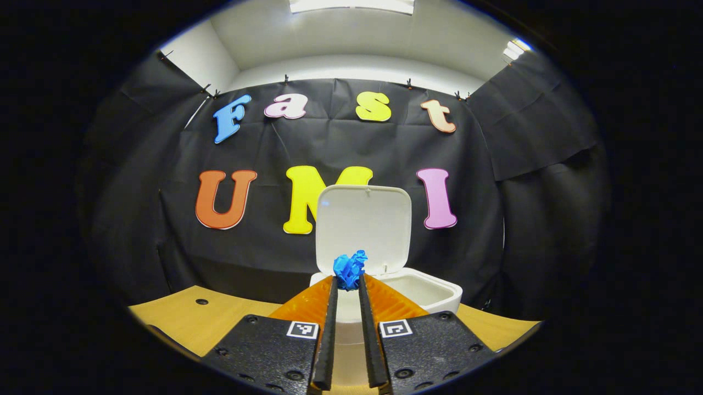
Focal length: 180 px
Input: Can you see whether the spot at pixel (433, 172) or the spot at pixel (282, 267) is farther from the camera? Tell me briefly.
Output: Probably the spot at pixel (433, 172).
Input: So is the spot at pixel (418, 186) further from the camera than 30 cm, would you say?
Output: Yes
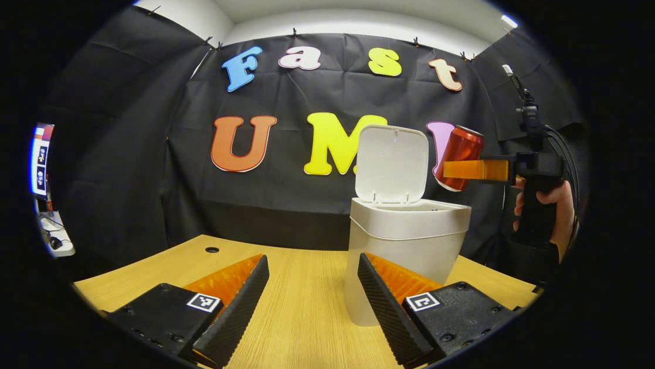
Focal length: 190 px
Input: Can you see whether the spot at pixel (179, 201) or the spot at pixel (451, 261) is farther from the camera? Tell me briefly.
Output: Probably the spot at pixel (179, 201).
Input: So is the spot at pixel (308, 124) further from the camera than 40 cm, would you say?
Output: Yes
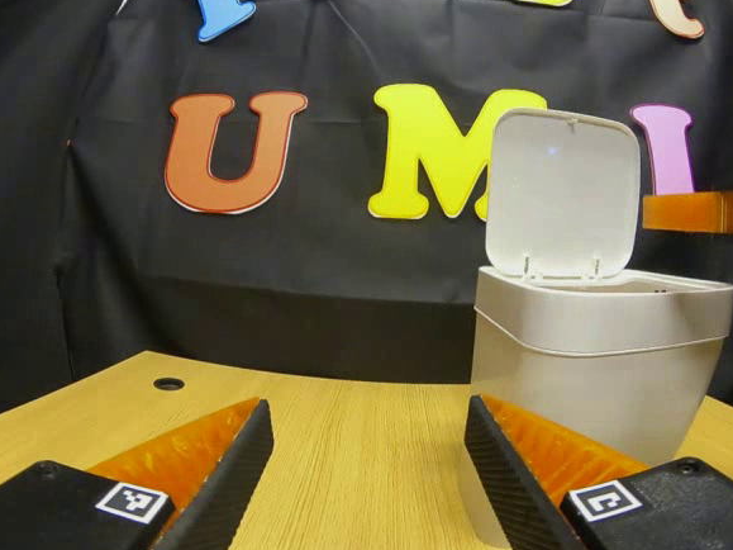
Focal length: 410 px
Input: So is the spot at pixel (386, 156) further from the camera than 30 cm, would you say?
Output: Yes
